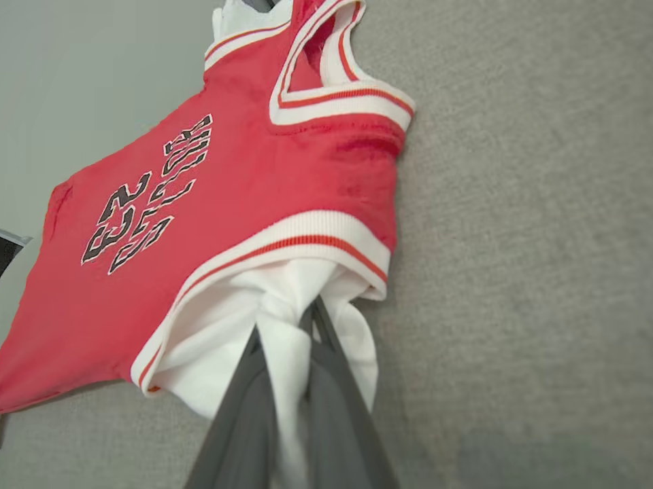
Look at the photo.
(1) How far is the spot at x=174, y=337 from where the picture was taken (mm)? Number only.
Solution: 119
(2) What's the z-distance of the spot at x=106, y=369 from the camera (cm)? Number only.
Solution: 16.9
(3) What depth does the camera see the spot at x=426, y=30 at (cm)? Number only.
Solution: 19.8
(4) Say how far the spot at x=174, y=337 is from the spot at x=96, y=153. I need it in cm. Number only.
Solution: 82.8
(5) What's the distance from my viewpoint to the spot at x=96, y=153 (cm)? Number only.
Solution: 74.5
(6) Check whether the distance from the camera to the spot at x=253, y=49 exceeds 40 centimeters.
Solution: no
